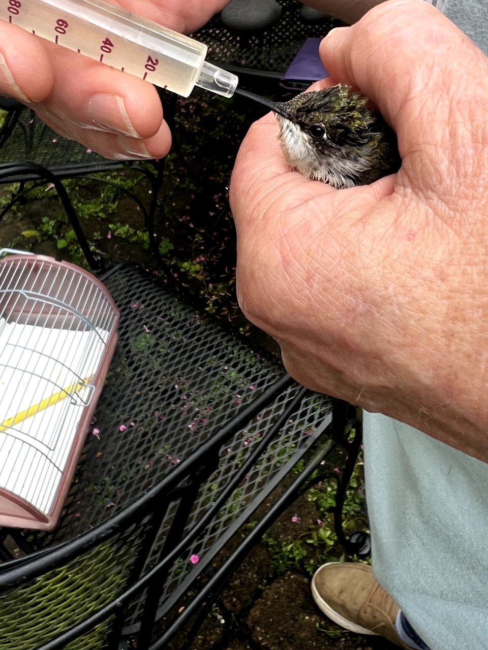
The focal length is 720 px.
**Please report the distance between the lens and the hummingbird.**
about 7.3 inches

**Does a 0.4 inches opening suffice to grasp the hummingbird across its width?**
nope

